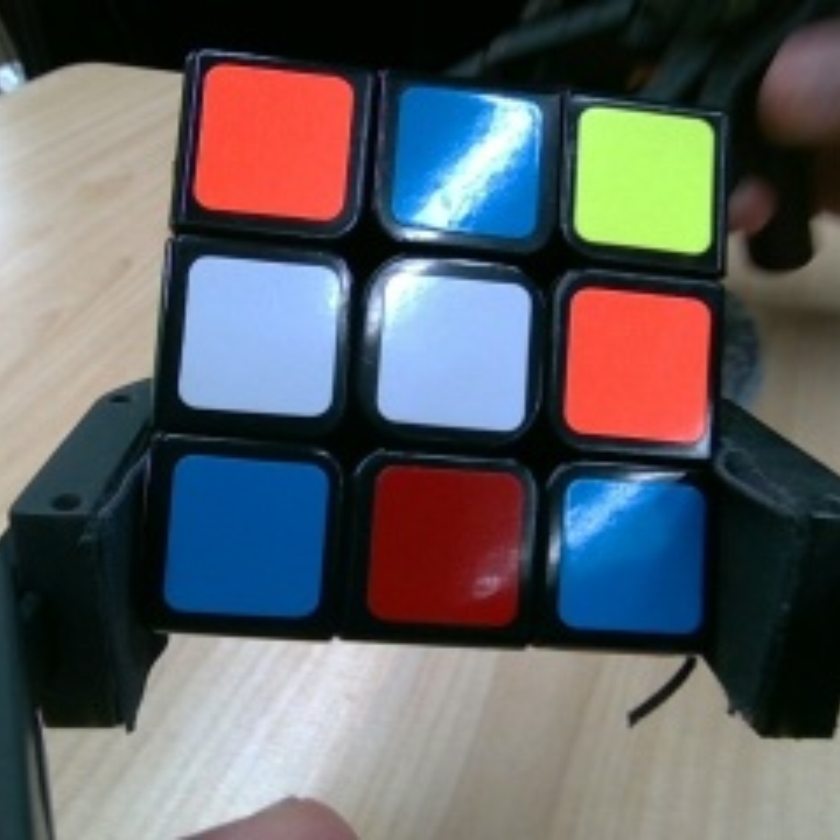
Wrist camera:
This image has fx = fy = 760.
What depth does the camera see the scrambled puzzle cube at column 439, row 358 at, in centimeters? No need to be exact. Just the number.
8
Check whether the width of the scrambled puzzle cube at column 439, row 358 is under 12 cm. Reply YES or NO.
YES
